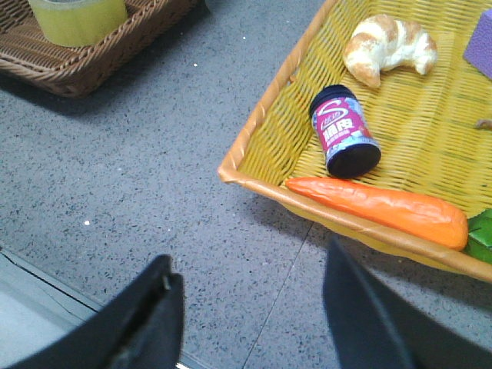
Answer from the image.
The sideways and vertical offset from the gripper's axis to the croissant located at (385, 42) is 14.8cm right and 6.1cm up.
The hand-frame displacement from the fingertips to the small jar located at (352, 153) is 8.7cm right, 2.4cm down and 21.0cm forward.
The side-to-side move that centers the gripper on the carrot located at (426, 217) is 13.0cm right.
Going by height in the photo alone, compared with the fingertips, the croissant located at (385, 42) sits higher.
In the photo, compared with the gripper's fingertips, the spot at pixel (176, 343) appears lower.
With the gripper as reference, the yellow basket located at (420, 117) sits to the right.
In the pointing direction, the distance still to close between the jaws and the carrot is 15.5cm.
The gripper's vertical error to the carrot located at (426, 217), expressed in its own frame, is 5.6cm down.
